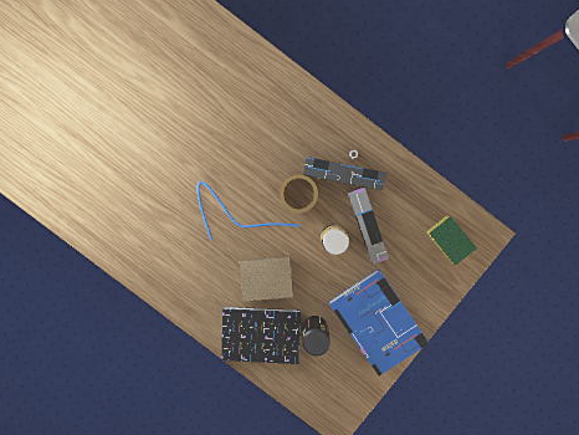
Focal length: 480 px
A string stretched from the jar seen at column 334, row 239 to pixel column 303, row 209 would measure 0.12 meters.
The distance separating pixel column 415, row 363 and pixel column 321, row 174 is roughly 1.22 meters.
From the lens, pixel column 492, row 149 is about 1.98 meters away.
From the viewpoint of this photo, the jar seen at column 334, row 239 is 1.11 meters away.
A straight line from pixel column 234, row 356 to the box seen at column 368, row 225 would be 0.48 meters long.
